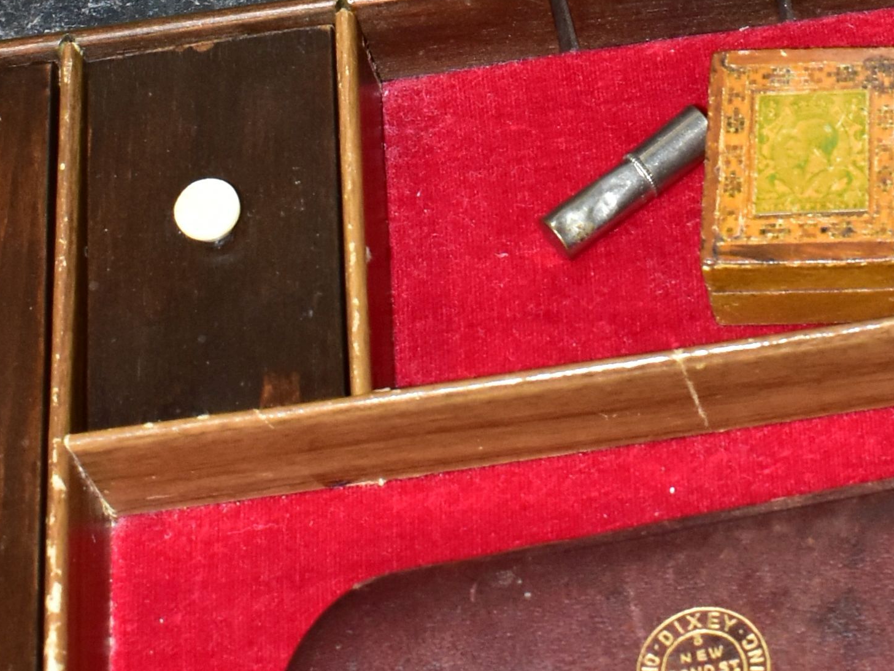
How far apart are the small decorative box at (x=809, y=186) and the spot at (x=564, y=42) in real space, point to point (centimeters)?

Roughly 7.4 cm

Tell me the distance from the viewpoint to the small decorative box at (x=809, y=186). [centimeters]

Roughly 69.8 cm

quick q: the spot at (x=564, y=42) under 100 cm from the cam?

Yes

